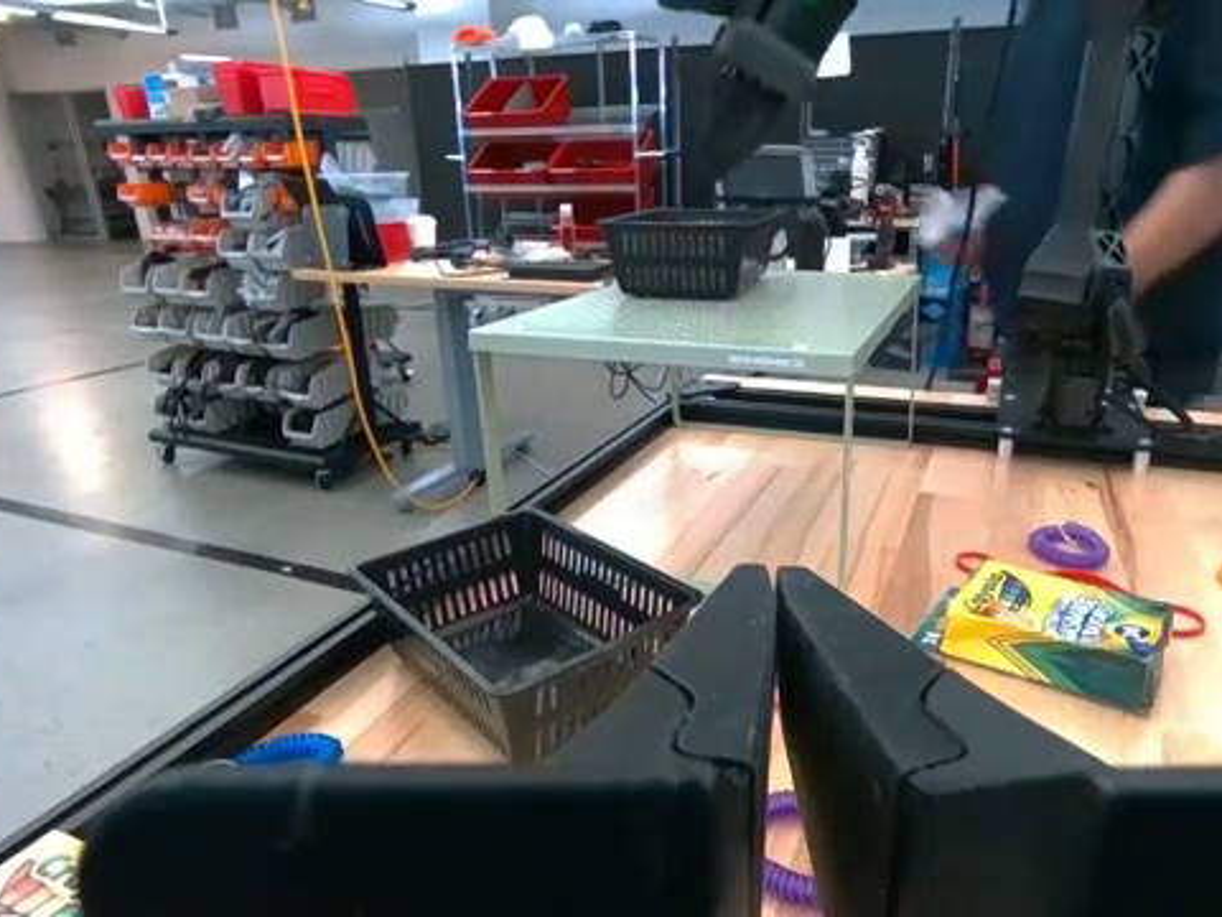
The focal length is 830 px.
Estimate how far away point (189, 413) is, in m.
2.977
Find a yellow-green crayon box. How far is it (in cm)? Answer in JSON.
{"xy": [1060, 632], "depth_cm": 40.5}
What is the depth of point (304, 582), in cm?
221.8
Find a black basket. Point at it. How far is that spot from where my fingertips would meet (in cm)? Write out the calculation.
Where the fingertips would meet: at (778, 610), depth ≈ 11.0 cm
Black basket: at (686, 253), depth ≈ 61.4 cm
Forward = object depth − fingertip depth = 61.4 − 11.0 = 50.4 cm
Right of the fingertips ≈ -2.2 cm
Down from the fingertips ≈ -17.7 cm
Straight-line distance = √(forward² + right² + down²) = √(50.4² + (-2.2)² + (-17.7)²) = 53.5 cm
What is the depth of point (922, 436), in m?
0.745
